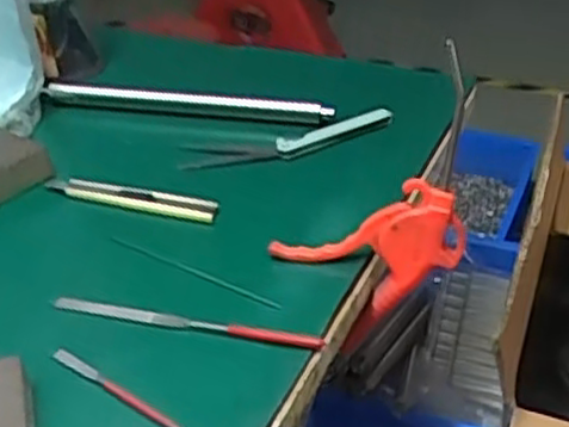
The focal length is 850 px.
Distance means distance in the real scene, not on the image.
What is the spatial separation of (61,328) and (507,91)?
205.8cm

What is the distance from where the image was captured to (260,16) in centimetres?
239.2

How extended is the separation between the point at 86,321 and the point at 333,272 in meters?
0.160

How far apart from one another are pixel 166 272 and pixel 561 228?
41.0 centimetres

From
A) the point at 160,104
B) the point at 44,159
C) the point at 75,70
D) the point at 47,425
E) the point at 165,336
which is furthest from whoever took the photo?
the point at 75,70

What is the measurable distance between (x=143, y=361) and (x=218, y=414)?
0.066m

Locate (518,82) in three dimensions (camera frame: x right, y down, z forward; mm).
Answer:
(674, -378, 2412)

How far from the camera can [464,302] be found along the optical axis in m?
0.900

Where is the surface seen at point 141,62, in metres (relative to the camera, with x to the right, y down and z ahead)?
(-0.148, -0.158, 0.921)

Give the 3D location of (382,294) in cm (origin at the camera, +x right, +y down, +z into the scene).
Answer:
(6.5, 5.4, 56.2)

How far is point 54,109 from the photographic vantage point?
2.591ft

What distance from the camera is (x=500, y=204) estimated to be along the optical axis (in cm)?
167.9

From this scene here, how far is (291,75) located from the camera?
2.837 feet

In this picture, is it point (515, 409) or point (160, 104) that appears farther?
point (160, 104)

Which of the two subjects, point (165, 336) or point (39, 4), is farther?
point (39, 4)

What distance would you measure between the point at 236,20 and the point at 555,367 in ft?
6.035

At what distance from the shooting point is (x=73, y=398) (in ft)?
1.574

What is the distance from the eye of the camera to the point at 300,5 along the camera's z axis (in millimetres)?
2415

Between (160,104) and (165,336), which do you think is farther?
(160,104)

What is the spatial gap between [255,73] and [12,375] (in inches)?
18.87

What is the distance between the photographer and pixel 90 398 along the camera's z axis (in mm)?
479

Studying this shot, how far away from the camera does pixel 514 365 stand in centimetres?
68.6

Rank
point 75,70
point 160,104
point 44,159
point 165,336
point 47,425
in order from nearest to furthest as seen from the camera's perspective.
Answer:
point 47,425, point 165,336, point 44,159, point 160,104, point 75,70
